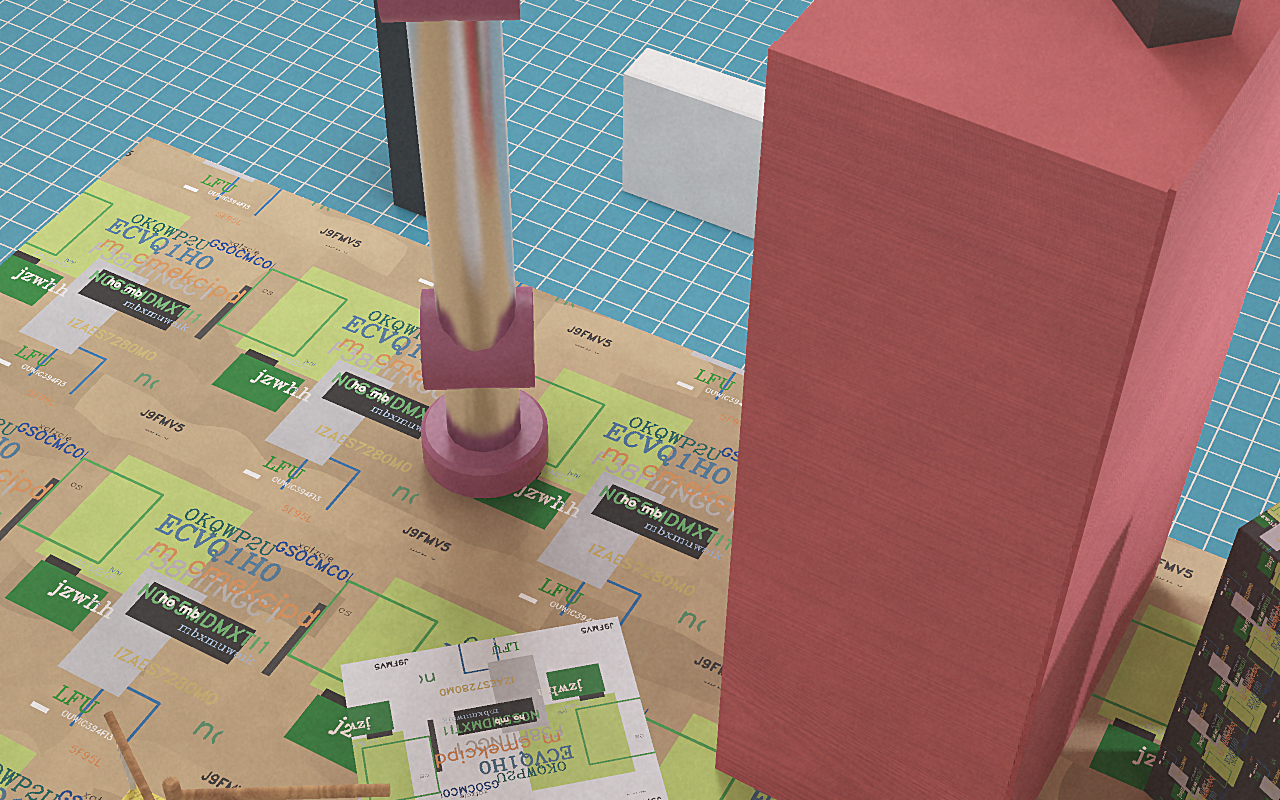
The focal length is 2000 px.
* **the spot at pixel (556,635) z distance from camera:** 4.9 ft
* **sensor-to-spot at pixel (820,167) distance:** 3.3 ft
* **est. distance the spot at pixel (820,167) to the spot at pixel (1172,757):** 1.9 ft
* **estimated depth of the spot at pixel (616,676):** 4.8 ft
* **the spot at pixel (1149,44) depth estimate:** 3.2 ft
